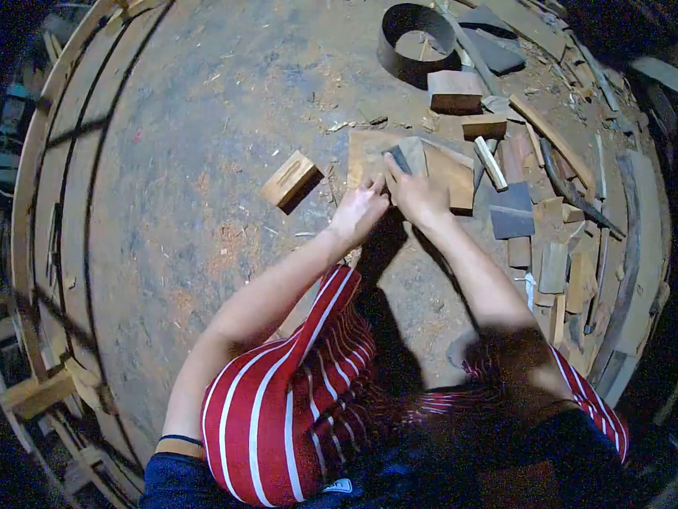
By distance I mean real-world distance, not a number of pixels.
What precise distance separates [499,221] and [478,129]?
21.0 centimetres

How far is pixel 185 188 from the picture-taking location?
557 millimetres

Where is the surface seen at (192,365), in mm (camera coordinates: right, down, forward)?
(-156, 113, 223)

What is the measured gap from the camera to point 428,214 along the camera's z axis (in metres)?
0.347

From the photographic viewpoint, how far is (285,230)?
54.8 centimetres

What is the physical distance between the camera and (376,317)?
0.527m

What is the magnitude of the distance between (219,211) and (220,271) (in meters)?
0.138

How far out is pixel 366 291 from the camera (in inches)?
20.56

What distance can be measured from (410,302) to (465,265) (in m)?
0.251

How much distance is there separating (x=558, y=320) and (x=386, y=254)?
1.602 feet

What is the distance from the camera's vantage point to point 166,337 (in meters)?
0.602

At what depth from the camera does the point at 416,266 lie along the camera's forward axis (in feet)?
1.746

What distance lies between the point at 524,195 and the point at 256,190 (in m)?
0.588

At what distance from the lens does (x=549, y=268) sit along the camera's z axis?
48.4cm

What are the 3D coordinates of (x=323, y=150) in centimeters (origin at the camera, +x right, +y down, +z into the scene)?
(-3.6, -21.9, 52.4)

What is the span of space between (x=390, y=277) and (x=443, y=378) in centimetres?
28.1

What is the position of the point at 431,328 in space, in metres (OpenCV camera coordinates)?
(0.203, 0.164, 0.534)

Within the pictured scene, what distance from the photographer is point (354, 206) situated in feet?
1.224
